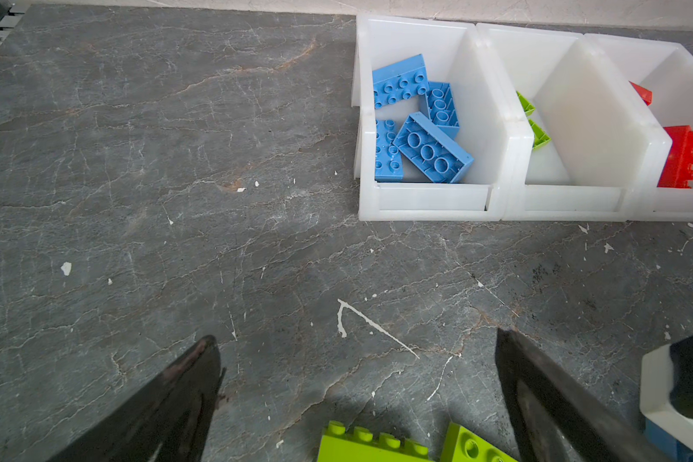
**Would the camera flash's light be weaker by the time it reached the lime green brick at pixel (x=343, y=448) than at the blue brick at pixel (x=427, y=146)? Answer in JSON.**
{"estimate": "no"}

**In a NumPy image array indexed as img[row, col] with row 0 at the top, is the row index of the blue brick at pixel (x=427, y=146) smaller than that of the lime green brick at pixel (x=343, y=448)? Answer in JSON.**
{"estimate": "yes"}

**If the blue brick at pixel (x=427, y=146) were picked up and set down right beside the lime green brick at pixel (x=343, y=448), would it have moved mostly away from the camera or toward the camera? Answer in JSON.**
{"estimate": "toward the camera"}

